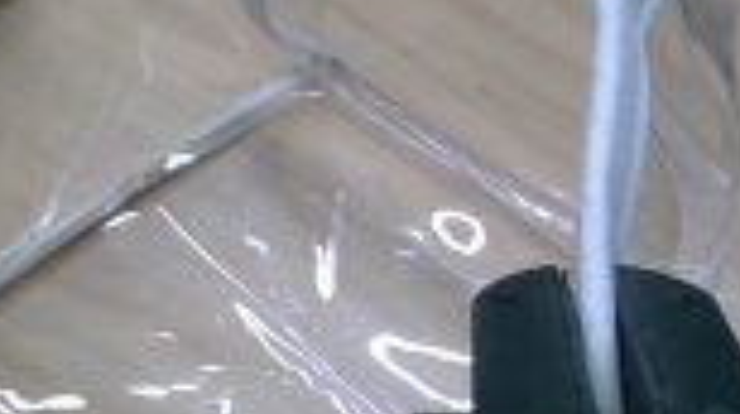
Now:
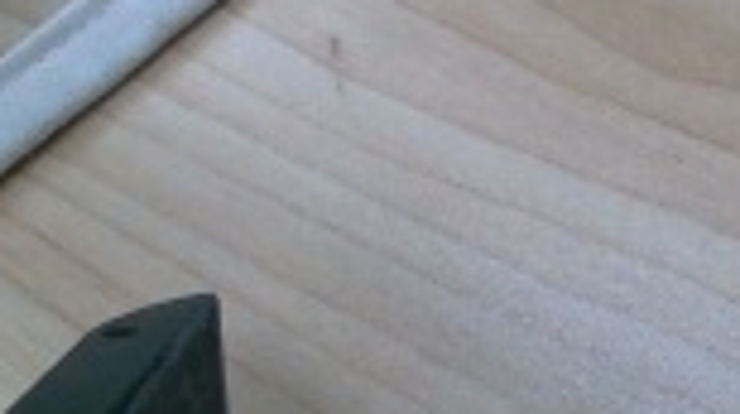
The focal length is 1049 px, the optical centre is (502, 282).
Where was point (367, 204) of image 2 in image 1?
out of view
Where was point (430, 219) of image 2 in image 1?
out of view
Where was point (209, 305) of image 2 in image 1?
on the gripper
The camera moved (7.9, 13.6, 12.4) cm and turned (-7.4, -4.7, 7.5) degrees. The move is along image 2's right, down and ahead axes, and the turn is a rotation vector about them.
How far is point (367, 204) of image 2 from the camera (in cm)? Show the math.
Same point in image 1: out of view, so can't triangulate
Depth by eye ≈ 13.0 cm
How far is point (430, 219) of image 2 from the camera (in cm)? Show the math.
Same point in image 1: out of view, so can't triangulate
Depth by eye ≈ 12.9 cm
